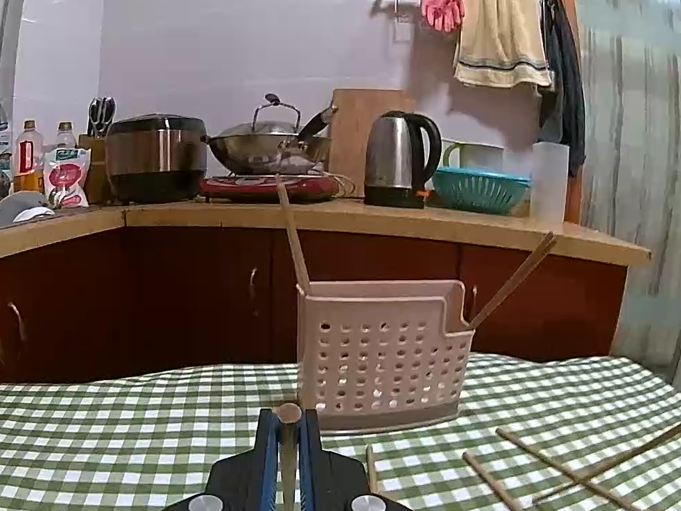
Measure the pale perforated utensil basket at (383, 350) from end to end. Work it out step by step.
Actual span ≈ 15.6 cm
Edges: (385, 282), (385, 429)
Apparent span = 429 − 282 = 147 px
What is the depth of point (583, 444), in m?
0.382
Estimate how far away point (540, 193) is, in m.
0.966
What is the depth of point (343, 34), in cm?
115.2
